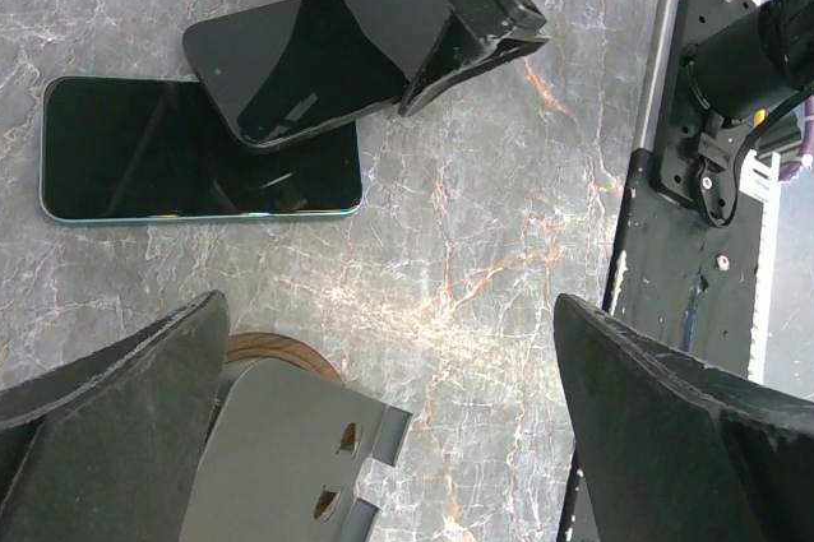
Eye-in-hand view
**Question:** Looking at this frame, how far are the fingertips from the phone near (x=146, y=161)? Tell me briefly.
**Answer:** The phone near (x=146, y=161) lies roughly 6.6 inches from the fingertips.

